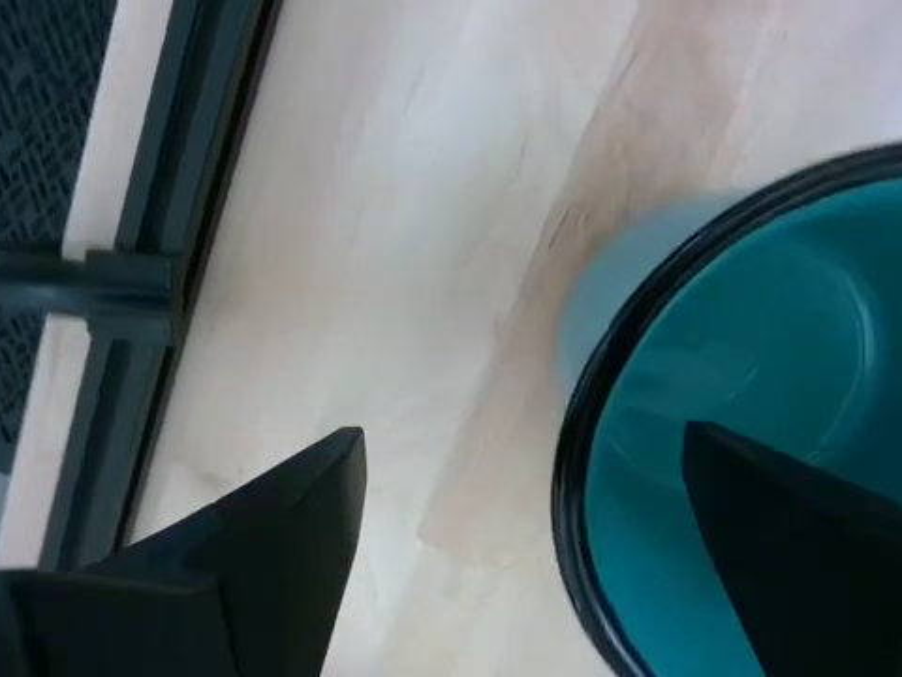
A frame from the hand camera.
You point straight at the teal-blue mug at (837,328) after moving 97 millimetres to the right and 0 millimetres up.
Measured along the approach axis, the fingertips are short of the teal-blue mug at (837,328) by 69 millimetres.
